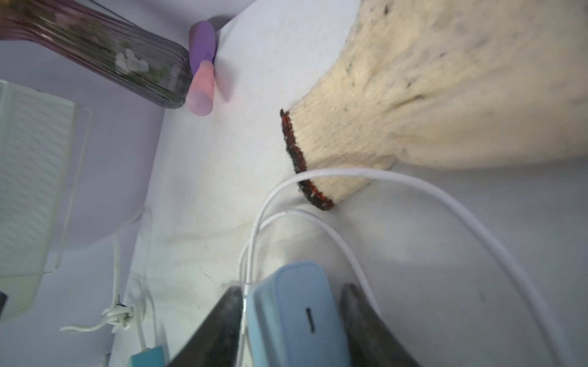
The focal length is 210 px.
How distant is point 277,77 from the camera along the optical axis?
0.549 ft

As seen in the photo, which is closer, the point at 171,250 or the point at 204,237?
the point at 204,237

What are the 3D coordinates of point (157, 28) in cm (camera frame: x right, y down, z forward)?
(-22.3, -23.8, 34.5)

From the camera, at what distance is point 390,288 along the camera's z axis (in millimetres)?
87

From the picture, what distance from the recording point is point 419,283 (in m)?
0.080

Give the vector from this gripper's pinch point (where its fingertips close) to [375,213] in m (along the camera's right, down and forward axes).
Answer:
(0.039, -0.036, 0.001)

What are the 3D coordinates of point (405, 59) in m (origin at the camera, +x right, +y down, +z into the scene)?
(0.048, -0.047, 0.086)

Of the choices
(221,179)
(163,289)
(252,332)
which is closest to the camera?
(252,332)

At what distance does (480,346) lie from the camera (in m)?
0.066

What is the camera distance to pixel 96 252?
1.521 feet

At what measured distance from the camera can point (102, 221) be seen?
462mm

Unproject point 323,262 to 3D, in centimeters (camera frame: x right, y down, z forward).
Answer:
(1.8, 4.1, 11.1)

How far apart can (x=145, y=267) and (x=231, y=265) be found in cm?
29.1

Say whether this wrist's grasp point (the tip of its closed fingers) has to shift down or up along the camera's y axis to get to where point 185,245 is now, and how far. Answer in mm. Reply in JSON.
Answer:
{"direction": "down", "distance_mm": 23}

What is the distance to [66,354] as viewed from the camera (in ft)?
1.523

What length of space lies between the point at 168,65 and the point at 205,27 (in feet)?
0.288

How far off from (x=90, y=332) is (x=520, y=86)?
0.770 metres

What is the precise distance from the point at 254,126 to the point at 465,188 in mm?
150

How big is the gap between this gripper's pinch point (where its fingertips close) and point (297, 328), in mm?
22

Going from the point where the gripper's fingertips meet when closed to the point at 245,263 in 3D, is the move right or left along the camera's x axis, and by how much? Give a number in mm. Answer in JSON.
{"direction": "left", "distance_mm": 35}

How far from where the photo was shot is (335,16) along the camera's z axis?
131mm

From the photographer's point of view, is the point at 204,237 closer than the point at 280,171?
No

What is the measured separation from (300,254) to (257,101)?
12.8cm

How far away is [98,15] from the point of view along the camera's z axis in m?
0.283

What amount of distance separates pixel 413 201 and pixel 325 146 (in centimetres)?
4.9

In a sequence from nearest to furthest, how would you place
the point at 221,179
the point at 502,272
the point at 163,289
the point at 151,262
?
1. the point at 502,272
2. the point at 221,179
3. the point at 163,289
4. the point at 151,262

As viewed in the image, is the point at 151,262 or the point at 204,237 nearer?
the point at 204,237
